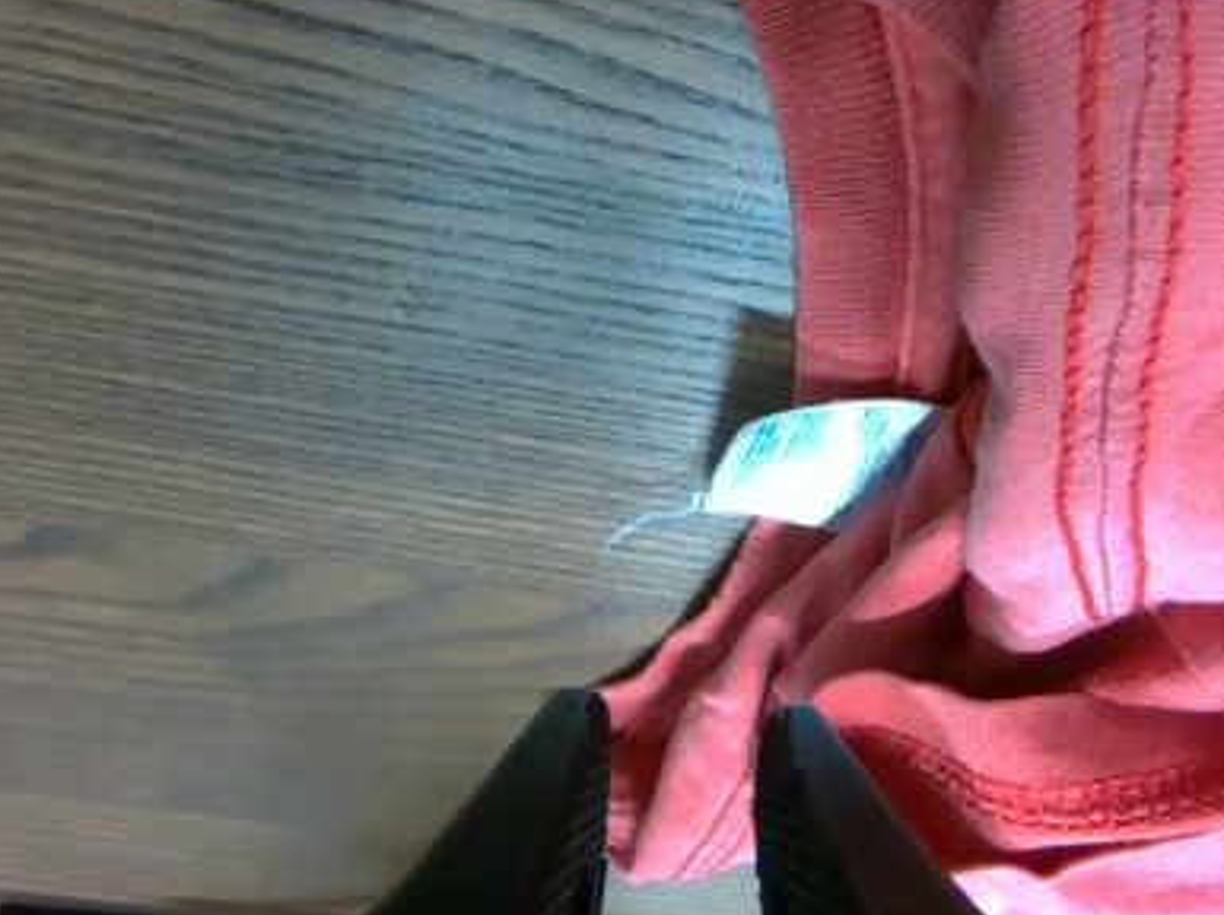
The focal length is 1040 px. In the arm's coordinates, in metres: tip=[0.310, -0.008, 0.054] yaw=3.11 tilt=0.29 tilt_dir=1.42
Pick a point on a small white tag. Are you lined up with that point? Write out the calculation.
Small white tag: pixel (818, 455)
Going straight down, the gripper lands at: (702, 312)
Gap right in the image ~ 0.018 m
Gap up in the image ~ -0.022 m
Image right, in the arm's axes = (cos(yaw), sin(yaw)) = (cos(3.11), sin(3.11)) = (-1.000, 0.032)
Image up, in the arm's axes = (-sin(yaw), cos(yaw)) = (-0.032, -1.000)
Move = gap right * image right + gap up * image up = 0.018 * (-1.000, 0.032) + (-0.022) * (-0.032, -1.000) = (-0.017, 0.023) m
New position = tip + move = (0.310, -0.008) + (-0.017, 0.023) = (0.293, 0.015) m
Distance to move = sqrt((-0.017)**2 + 0.023**2) = 0.029 m
Lined up (within 0.02 m)? 0.029 >= 0.02, so no
